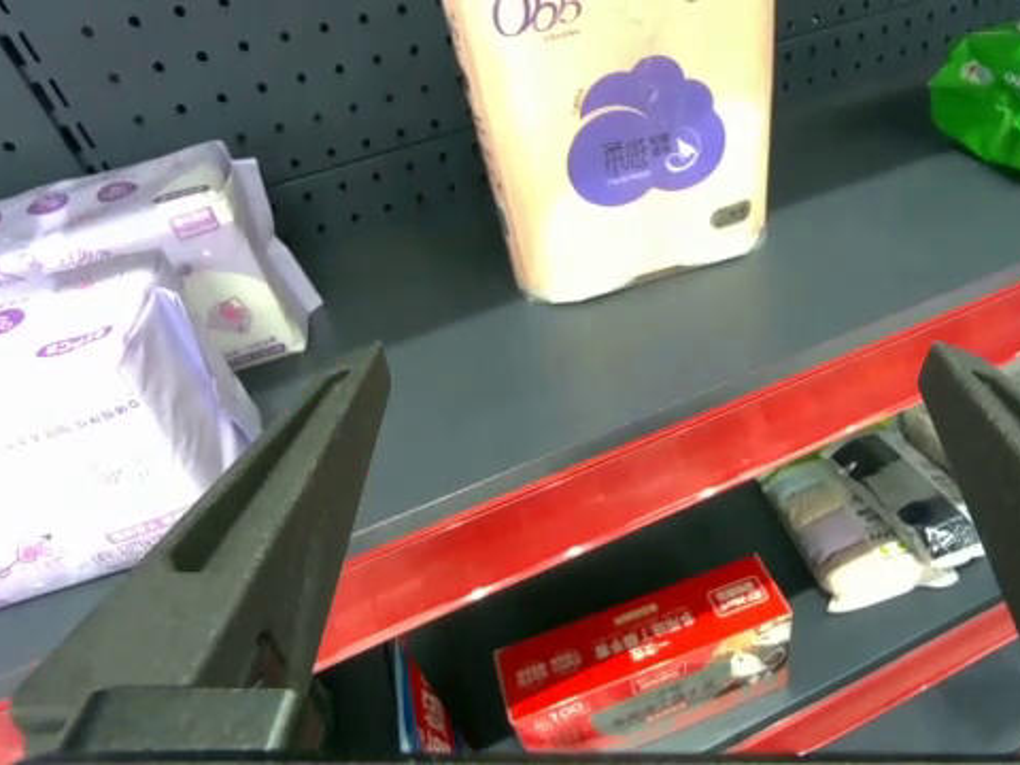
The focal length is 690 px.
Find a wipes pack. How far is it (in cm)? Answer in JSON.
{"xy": [94, 415], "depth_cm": 25.7}
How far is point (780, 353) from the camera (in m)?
0.348
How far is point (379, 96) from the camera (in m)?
0.488
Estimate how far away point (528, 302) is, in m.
0.423
